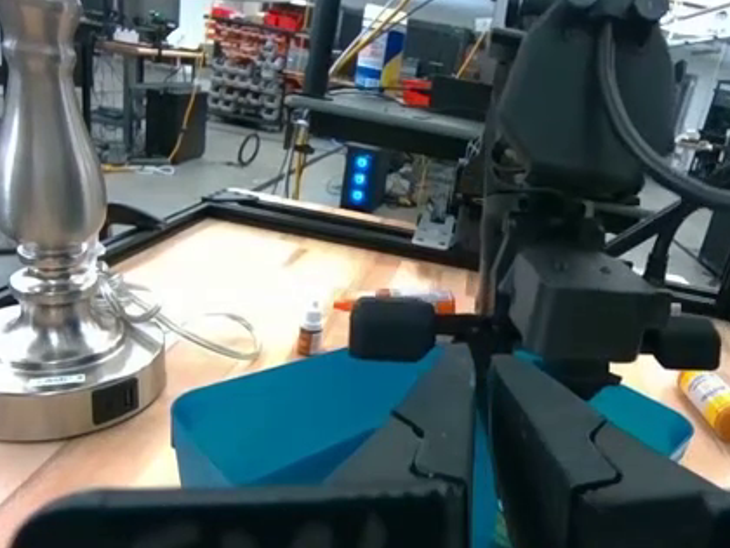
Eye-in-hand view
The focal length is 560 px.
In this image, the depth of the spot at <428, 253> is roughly 0.861 m.
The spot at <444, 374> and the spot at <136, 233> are 0.722 m apart.
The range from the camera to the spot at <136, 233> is 0.744 m.
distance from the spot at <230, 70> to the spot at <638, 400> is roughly 4.826 m
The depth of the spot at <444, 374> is 0.089 m.
